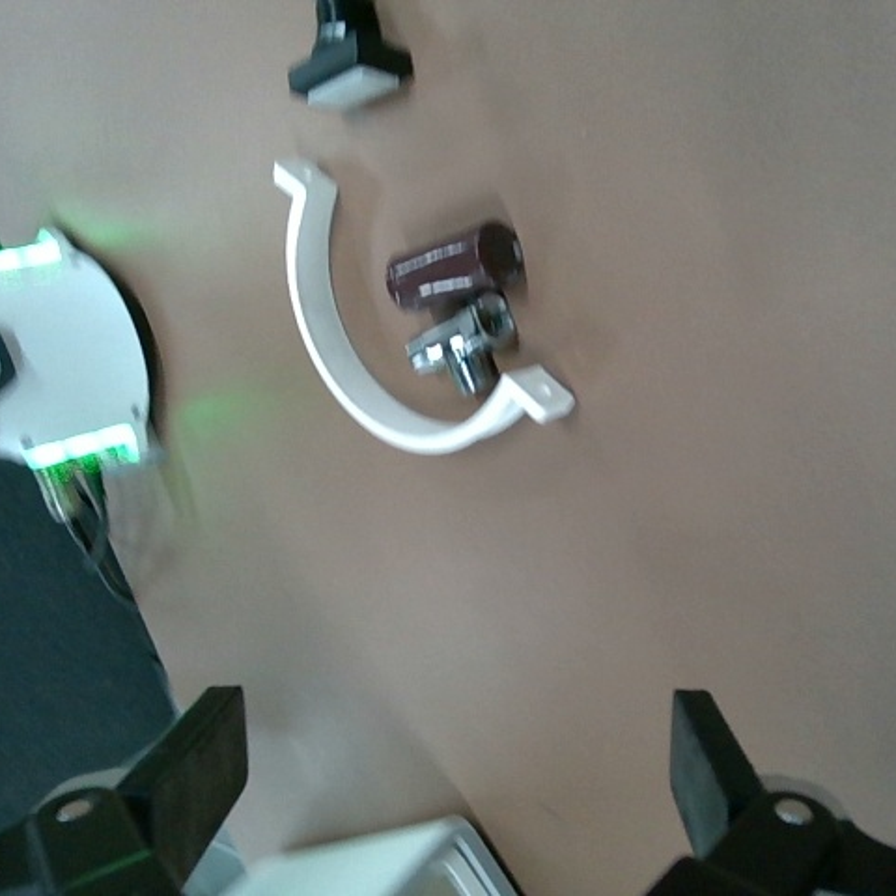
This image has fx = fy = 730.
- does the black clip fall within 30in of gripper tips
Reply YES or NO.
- YES
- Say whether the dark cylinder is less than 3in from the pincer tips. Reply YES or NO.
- NO
